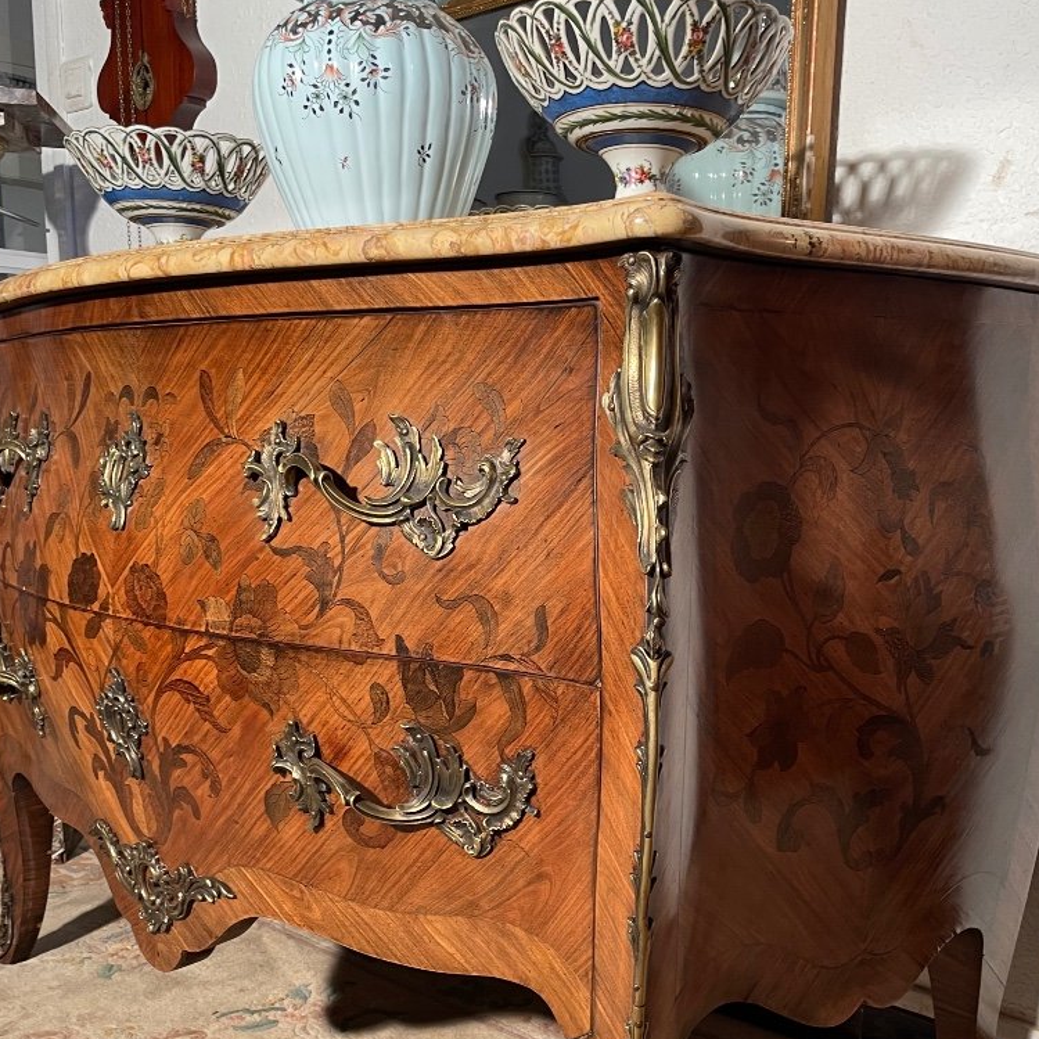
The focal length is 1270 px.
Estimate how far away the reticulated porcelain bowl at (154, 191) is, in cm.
143.6
